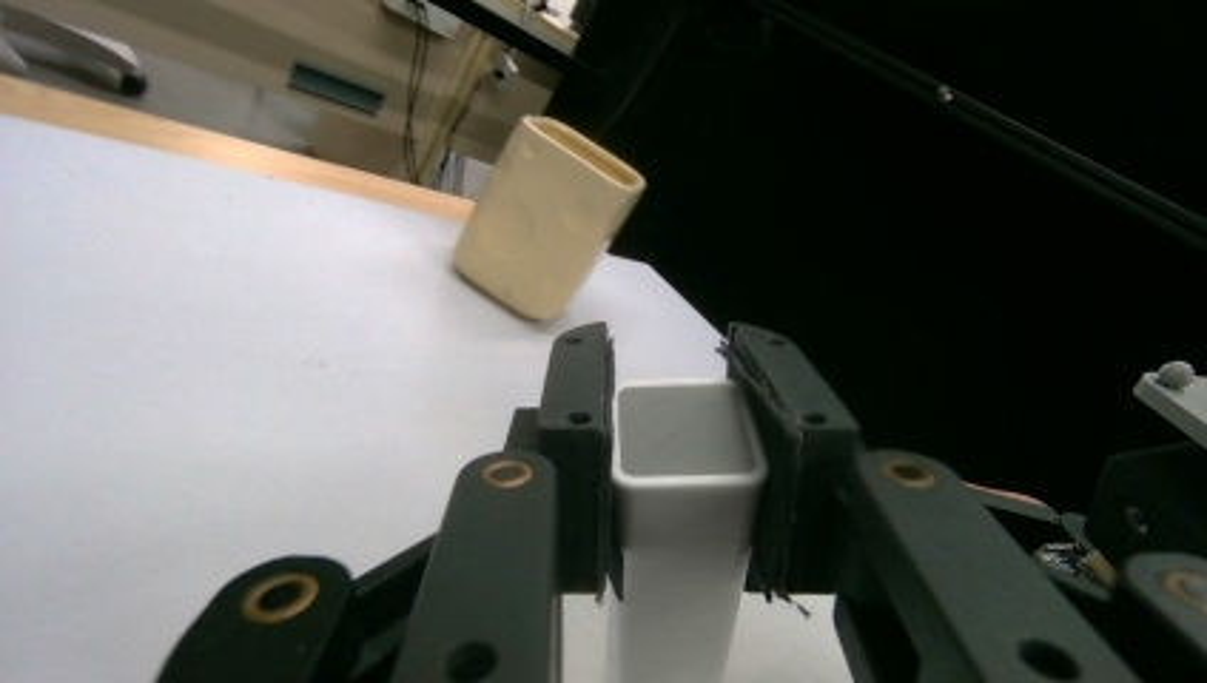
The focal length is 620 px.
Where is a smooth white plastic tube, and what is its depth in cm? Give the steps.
Pixel: (690, 465)
Edges: (620, 529), (750, 533)
Size in pixels = √((750 − 620)² + (533 − 529)²) = 130 px
True size ≈ 1.9 cm
Depth = focal length × true size ÷ size in pixels = 620 × 1.9 ÷ 130 = 9.1 cm
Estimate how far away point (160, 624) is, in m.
0.16
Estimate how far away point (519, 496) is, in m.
0.07
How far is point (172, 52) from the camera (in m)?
1.19
